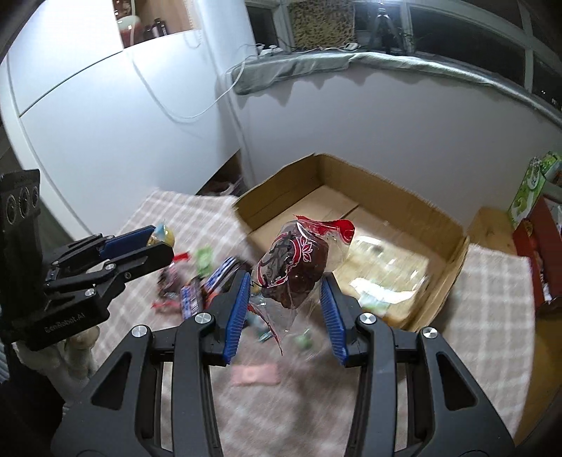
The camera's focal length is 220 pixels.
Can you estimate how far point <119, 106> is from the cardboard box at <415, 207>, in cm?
about 62.7 centimeters
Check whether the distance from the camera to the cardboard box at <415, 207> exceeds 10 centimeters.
yes
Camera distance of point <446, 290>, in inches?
about 5.7 inches
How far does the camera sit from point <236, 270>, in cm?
about 26.1 centimeters
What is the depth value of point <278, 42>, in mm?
about 942 millimeters
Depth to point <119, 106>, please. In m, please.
about 0.356 meters
